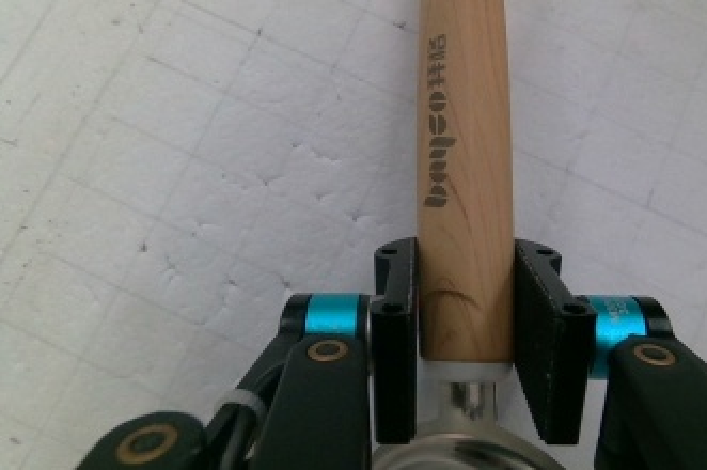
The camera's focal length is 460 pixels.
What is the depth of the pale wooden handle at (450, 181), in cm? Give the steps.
Physical span ≈ 1.8 cm
Edge pixels: (417, 182), (511, 180)
Span in pixels = √((511 - 417)² + (182 - 180)²) = 94 px
Distance = focal length × physical span / span in pixels = 460 × 1.8 / 94 = 8.8 cm
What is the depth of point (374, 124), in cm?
12.7
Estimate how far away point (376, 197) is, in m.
0.124
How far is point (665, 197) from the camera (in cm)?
12.7
